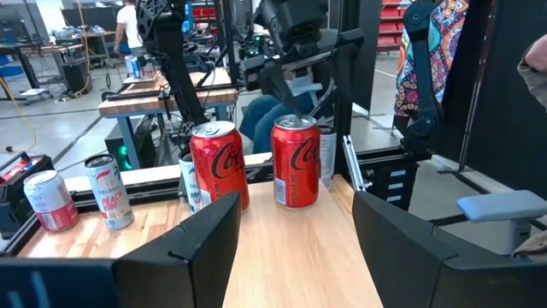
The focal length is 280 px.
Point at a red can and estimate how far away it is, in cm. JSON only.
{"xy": [295, 132], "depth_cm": 35.5}
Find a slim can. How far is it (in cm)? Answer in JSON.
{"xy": [185, 161], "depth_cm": 55.8}
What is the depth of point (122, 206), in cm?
58.6
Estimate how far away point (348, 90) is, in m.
0.392
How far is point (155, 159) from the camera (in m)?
2.367
